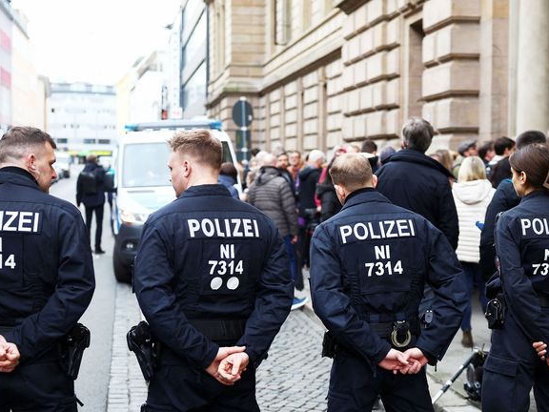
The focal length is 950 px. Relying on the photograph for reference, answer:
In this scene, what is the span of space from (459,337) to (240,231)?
537cm

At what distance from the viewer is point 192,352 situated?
3.77 metres

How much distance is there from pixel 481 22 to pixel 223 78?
93.3ft

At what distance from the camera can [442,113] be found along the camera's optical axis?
564 inches

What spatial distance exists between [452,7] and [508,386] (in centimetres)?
1008

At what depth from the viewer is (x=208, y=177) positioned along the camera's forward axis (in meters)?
4.06

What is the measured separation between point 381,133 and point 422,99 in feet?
6.80

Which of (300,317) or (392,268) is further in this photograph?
(300,317)

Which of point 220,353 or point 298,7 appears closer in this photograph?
point 220,353

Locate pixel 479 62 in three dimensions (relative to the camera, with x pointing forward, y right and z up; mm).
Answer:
(13894, 3012, 2104)

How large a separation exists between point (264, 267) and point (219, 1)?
1665 inches

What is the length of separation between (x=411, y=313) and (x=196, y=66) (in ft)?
179

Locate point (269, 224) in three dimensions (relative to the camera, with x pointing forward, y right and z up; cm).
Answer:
(410, -2, -8)

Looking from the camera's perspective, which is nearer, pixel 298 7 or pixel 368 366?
pixel 368 366

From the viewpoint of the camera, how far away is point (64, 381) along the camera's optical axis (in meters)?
3.96

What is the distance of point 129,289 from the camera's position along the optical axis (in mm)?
12940

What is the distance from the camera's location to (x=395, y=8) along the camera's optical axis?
657 inches

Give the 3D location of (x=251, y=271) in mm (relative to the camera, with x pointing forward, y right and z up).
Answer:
(3999, -99, -276)

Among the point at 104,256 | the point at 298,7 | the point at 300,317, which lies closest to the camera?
the point at 300,317

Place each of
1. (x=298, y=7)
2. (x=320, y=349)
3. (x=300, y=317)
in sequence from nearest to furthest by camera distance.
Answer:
1. (x=320, y=349)
2. (x=300, y=317)
3. (x=298, y=7)

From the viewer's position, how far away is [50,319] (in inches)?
151

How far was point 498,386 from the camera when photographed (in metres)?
4.61

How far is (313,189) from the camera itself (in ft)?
42.5
